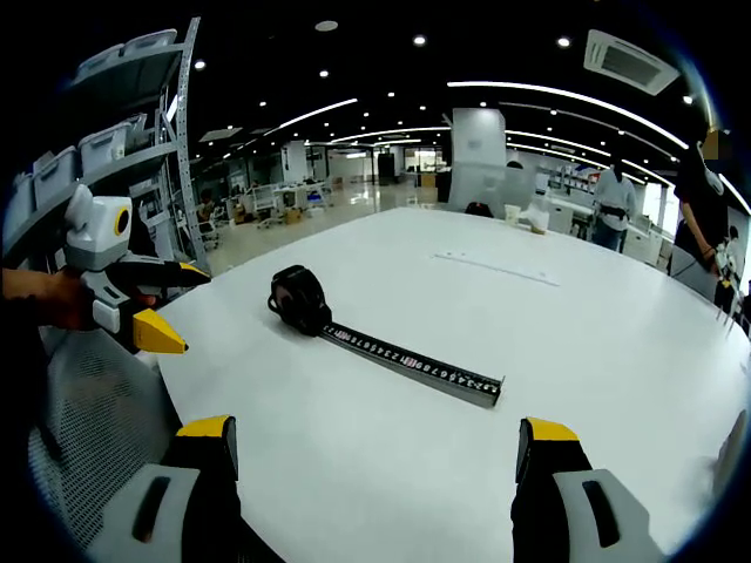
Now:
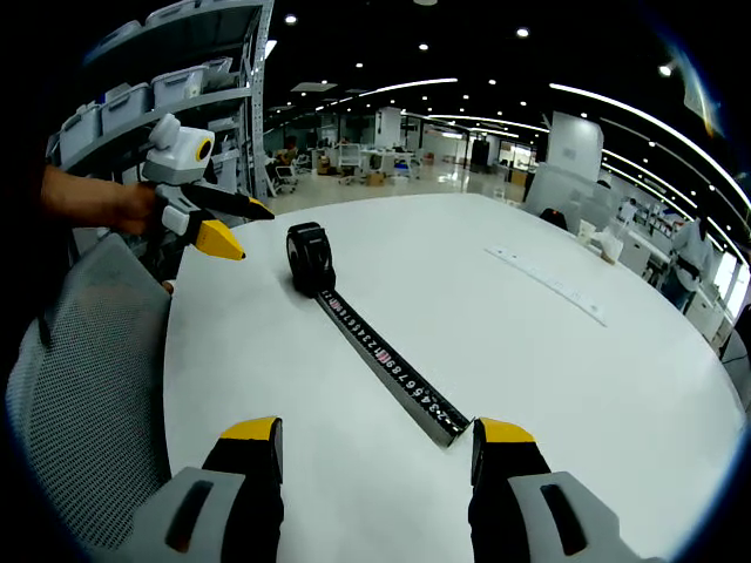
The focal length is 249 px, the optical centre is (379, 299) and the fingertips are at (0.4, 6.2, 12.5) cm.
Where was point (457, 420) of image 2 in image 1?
[492, 383]
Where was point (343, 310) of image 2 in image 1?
[352, 337]
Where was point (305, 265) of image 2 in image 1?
[304, 306]
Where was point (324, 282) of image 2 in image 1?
[323, 318]
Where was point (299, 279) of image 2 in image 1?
[304, 321]
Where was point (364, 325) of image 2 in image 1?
[379, 343]
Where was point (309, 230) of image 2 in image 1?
[297, 273]
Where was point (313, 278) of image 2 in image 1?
[314, 317]
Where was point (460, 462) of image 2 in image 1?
[508, 413]
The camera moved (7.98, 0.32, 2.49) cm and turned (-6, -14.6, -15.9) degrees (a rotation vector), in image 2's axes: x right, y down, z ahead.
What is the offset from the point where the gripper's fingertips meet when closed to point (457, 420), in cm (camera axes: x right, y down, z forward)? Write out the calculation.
Same point in image 1: (492, 383)
Lens distortion: significant, but it mostly cancels in the depth
With the camera's turn undone = (492, 383) rotated by (6, 14.6, 15.9) degrees = (544, 405)
Disparity in x = 544 − 457 = 87 px
Pixels from centre = 544 − 379 = 165 px
Depth = (focal length × move right − pixels from centre × move ahead) ÷ disparity = (249 × 7.98 − 165 × 2.49) ÷ 87 = (1987.02 − 410.85) ÷ 87 = 1576.17 ÷ 87 = 18.1 cm
Right of the camera ≈ 6.5 cm
Down from the camera ≈ 9.9 cm
Offset = (right, down, depth) − fingertips = (6.5, 9.9, 18.1) − (0.4, 6.2, 12.5) = (6.1, 3.7, 5.6) cm
If I closed now, would that point be between the fingertips? no
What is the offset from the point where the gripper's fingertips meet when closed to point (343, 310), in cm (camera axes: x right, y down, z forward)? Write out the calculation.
Same point in image 1: (352, 337)
Lens distortion: small
With the camera's turn undone = (352, 337) rotated by (6, 14.6, 15.9) degrees = (409, 311)
Disparity in x = 409 − 343 = 66 px
Pixels from centre = 409 − 379 = 30 px
Depth = (focal length × move right − pixels from centre × move ahead) ÷ disparity = (249 × 7.98 − 30 × 2.49) ÷ 66 = (1987.02 − 74.7) ÷ 66 = 1912.32 ÷ 66 = 29.0 cm
Right of the camera = (x − centre x) × depth ÷ focal length = (343 − 379) × 29.0 ÷ 249 = -4.2 cm
Down from the camera = (y − centre y) × depth ÷ focal length = (310 − 299) × 29.0 ÷ 249 = 1.3 cm
Offset = (right, down, depth) − fingertips = (-4.2, 1.3, 29.0) − (0.4, 6.2, 12.5) = (-4.6, -4.9, 16.5) cm
If I closed now, would that point be between the fingertips? no
